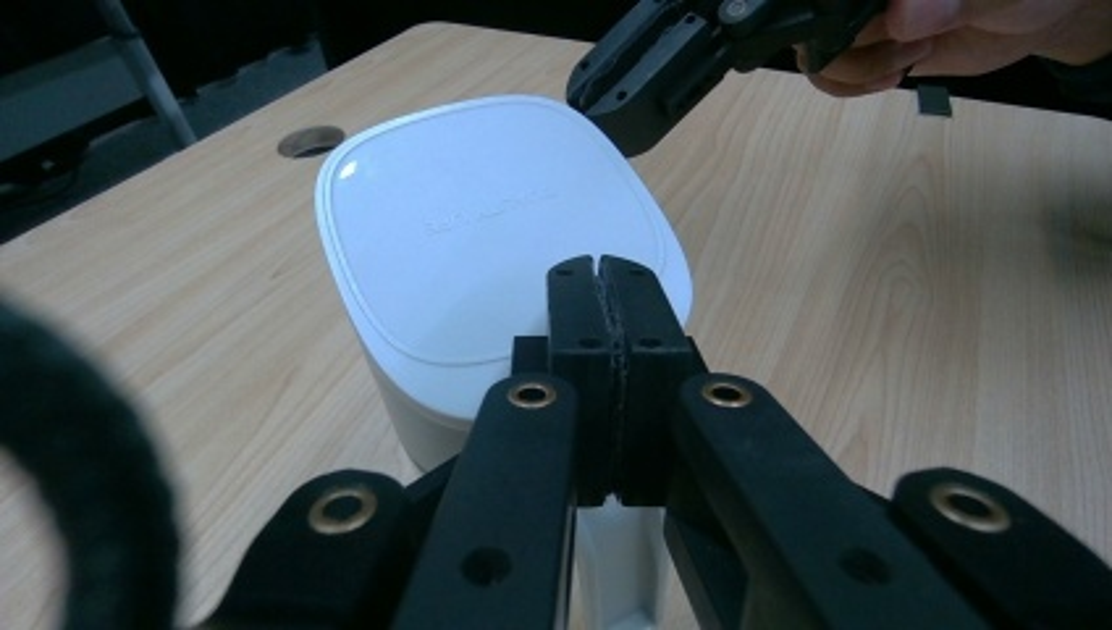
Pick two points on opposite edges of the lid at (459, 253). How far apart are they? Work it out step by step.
Real size ≈ 7.6 cm
Edges: (346, 306), (632, 175)
Apparent size = √((632 − 346)² + (306 − 175)²) = 315 px
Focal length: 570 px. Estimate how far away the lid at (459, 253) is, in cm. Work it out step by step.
Distance from the camera = focal length × real size ÷ apparent size = 570 × 7.6 ÷ 315 = 13.8 cm
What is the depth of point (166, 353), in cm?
27.9
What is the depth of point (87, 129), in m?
1.625
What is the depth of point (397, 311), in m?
0.116
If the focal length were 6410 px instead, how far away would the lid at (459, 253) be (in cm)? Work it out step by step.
Distance from the camera = focal length × real size ÷ apparent size = 6410 × 7.6 ÷ 315 = 154.7 cm
